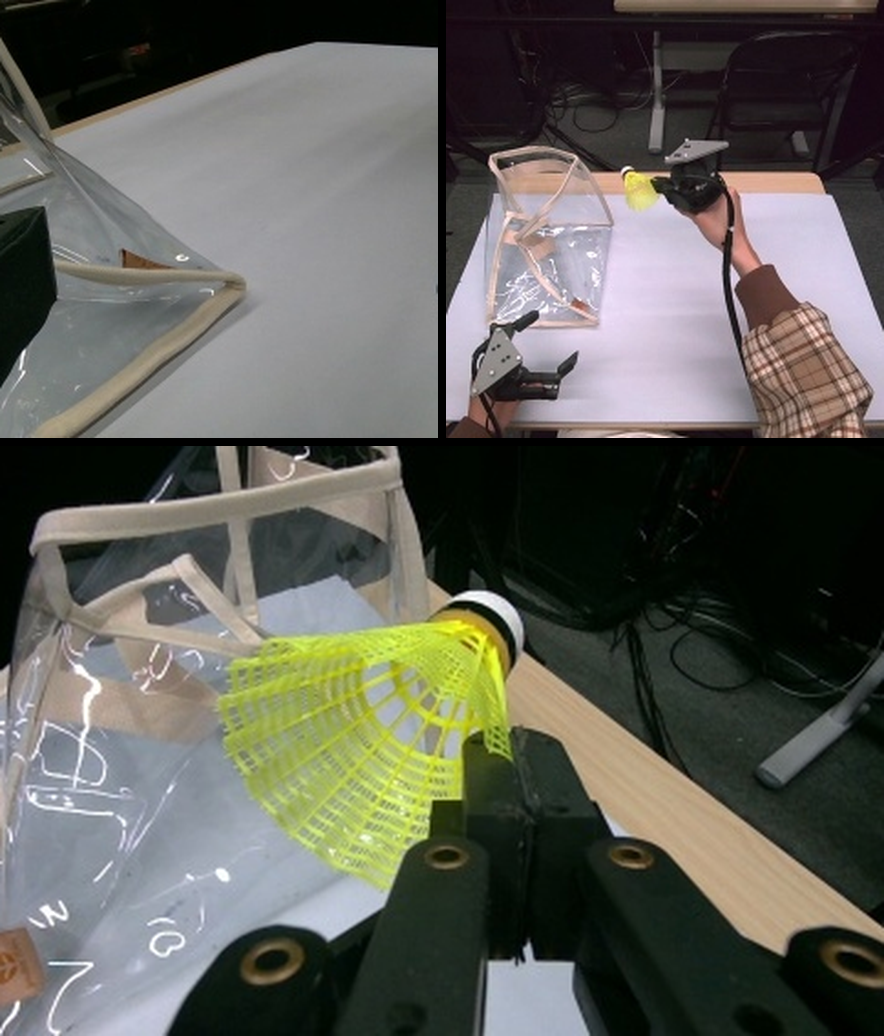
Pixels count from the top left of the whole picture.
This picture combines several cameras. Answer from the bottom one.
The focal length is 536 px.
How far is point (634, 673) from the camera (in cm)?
153.1
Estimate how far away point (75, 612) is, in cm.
26.4
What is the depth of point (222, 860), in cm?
30.6
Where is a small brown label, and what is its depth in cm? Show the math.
Position in the image: (8, 968)
Edge pixels: (11, 932), (18, 1000)
Size in the image = √((18 - 11)² + (1000 - 932)²) = 68 px
Actual size ≈ 3.0 cm
Depth = focal length × actual size / size in the image = 536 × 3.0 / 68 = 23.6 cm
